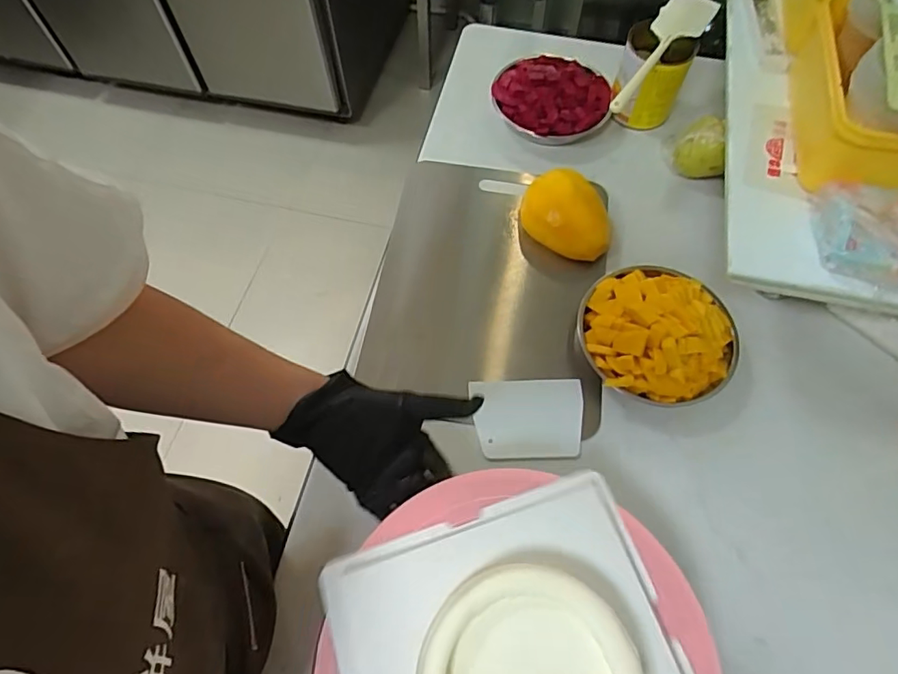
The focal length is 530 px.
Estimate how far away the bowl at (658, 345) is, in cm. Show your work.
Endpoints: (576, 336), (738, 336)
True size ≈ 19.3 cm
Size in the image = 738 - 576 = 162 px
Distance from the camera = focal length × true size / size in the image = 530 × 19.3 / 162 = 63.1 cm
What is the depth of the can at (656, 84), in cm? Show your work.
Endpoints: (681, 37), (644, 130)
True size ≈ 14.9 cm
Size in the image = √((681 - 644)² + (130 - 37)²) = 100 px
Distance from the camera = focal length × true size / size in the image = 530 × 14.9 / 100 = 79.0 cm
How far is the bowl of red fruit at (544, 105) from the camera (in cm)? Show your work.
Endpoints: (490, 93), (612, 93)
True size ≈ 18.8 cm
Size in the image = 612 - 490 = 122 px
Distance from the camera = focal length × true size / size in the image = 530 × 18.8 / 122 = 81.7 cm
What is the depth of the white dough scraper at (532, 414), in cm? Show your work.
Endpoints: (472, 419), (582, 419)
True size ≈ 12.8 cm
Size in the image = 582 - 472 = 110 px
Distance from the camera = focal length × true size / size in the image = 530 × 12.8 / 110 = 61.7 cm
